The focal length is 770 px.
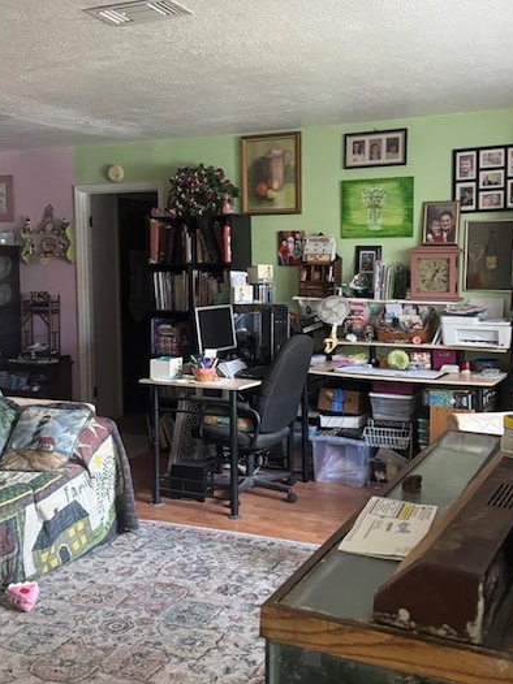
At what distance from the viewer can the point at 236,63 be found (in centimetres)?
349

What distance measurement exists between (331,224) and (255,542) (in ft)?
7.65

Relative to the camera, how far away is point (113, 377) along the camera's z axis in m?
6.68

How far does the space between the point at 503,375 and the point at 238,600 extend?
7.29ft

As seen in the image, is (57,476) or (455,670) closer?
(455,670)

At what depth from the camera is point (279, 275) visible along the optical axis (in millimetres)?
5502

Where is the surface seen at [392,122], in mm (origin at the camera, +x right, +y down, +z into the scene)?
(887, -1431, 4956)

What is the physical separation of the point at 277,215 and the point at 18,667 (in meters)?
3.53

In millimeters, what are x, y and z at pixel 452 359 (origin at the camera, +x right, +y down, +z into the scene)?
(1222, 108, 4769)

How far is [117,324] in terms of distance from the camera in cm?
664

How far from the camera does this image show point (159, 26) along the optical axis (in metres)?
2.91

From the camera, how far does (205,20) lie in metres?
2.84

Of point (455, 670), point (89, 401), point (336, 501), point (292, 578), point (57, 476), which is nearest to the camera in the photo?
point (455, 670)

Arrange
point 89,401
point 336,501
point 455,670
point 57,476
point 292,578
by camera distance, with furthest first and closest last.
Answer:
point 89,401, point 336,501, point 57,476, point 292,578, point 455,670

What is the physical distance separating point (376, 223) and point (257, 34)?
88.3 inches

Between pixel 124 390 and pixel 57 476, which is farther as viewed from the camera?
pixel 124 390

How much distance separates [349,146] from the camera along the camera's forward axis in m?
5.11

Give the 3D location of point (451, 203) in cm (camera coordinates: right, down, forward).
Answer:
(123, -88, 482)

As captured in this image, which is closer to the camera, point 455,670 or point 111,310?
point 455,670

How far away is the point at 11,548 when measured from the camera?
3246 millimetres

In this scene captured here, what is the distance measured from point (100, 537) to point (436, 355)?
233 centimetres

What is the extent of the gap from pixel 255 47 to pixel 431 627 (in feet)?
9.09

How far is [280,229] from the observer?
5.44 meters
